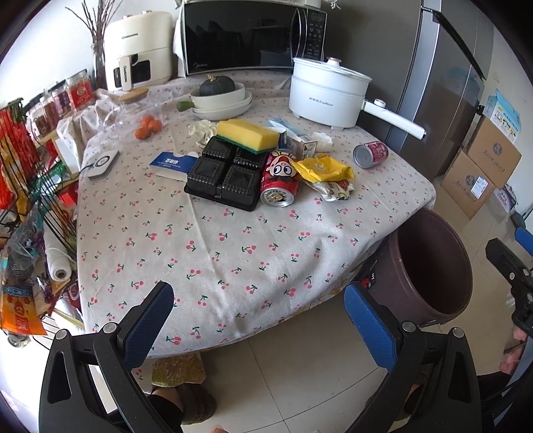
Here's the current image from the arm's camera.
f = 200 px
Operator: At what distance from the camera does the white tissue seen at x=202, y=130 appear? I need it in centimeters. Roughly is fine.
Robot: 39 cm
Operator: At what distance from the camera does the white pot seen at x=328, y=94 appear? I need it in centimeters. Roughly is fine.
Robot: 43 cm
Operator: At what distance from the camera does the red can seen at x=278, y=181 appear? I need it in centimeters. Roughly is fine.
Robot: 28 cm
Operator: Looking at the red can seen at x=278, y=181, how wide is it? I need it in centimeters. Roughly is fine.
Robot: 5 cm
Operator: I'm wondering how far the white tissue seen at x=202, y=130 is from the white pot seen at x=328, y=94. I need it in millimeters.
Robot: 333 mm
